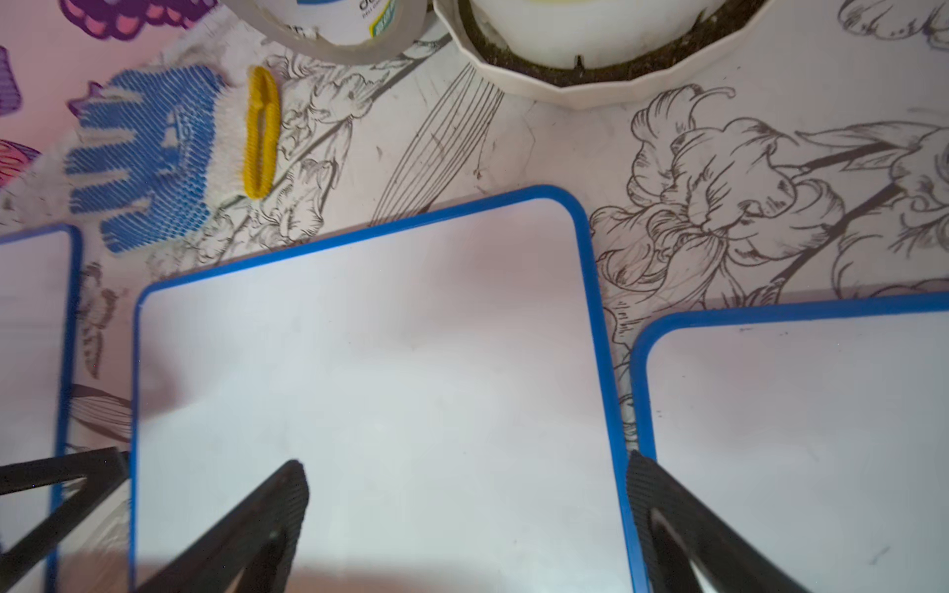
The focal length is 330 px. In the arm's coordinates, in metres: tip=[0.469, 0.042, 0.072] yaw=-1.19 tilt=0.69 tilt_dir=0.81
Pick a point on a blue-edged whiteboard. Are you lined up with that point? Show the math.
Blue-edged whiteboard: pixel (400, 353)
Spot straight below the gripper: (510, 432)
Gap right in the image ≈ -0.056 m
Gap up in the image ≈ 0.032 m
Image right, in the arm's axes = (cos(yaw), sin(yaw)) = (cos(-1.19), sin(-1.19)) = (0.372, -0.928)
Image up, in the arm's axes = (-sin(yaw), cos(yaw)) = (0.928, 0.372)
Move = gap right × image right + gap up × image up = -0.056 × (0.372, -0.928) + 0.032 × (0.928, 0.372) = (0.009, 0.064) m
Goal = tip + move = (0.469, 0.042) + (0.009, 0.064) = (0.478, 0.106) m
Length of the move = √(0.009² + 0.064²) = 0.065 m
Lined up (within 0.02 m)? 0.065 ≥ 0.02, so no
